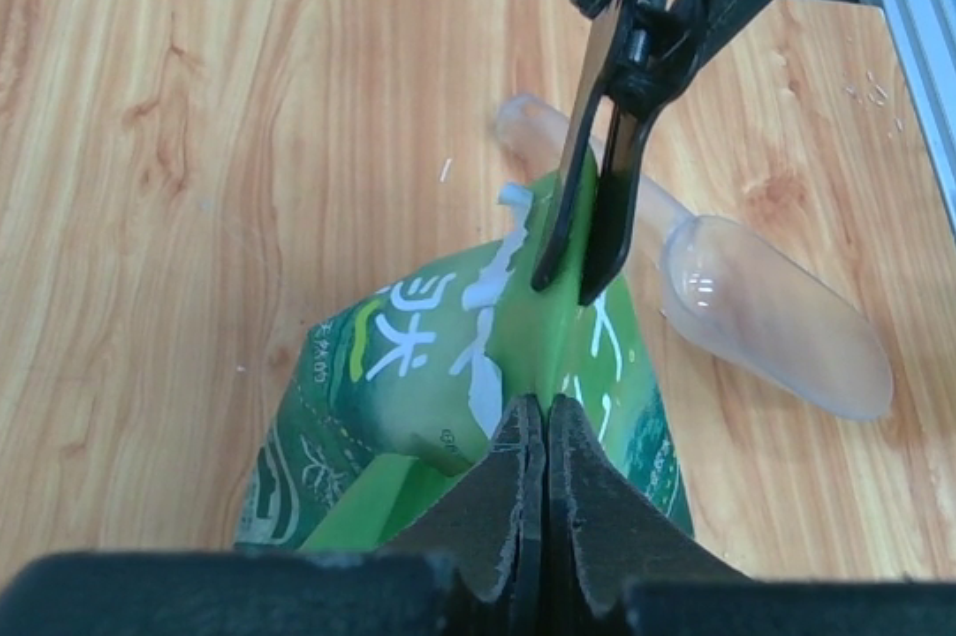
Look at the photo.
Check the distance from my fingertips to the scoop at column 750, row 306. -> Around 25.7 cm to the scoop at column 750, row 306.
